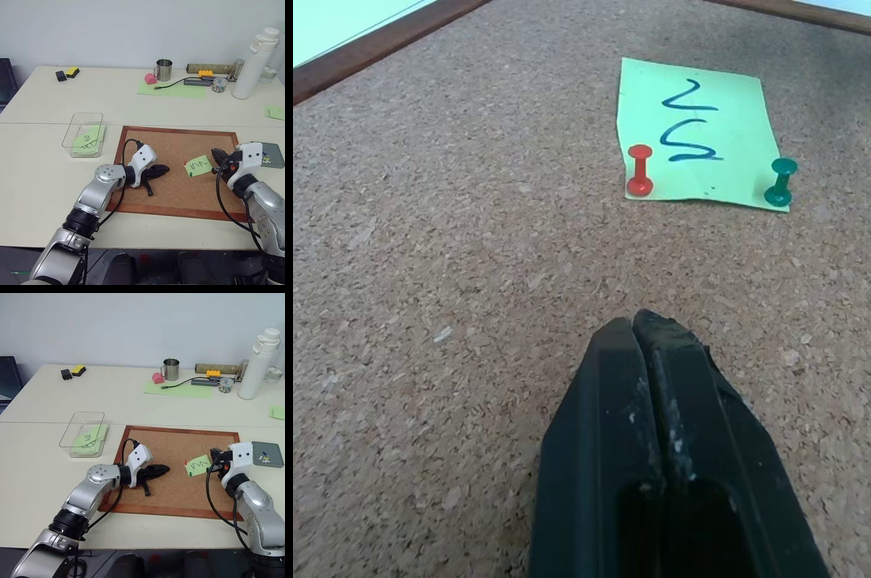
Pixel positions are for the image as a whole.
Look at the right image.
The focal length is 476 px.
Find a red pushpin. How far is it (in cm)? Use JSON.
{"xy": [641, 170], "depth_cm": 13.4}
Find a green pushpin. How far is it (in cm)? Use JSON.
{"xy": [780, 183], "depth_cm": 13.3}
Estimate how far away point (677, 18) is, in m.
0.225
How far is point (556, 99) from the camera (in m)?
0.172
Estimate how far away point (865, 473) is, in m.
0.089
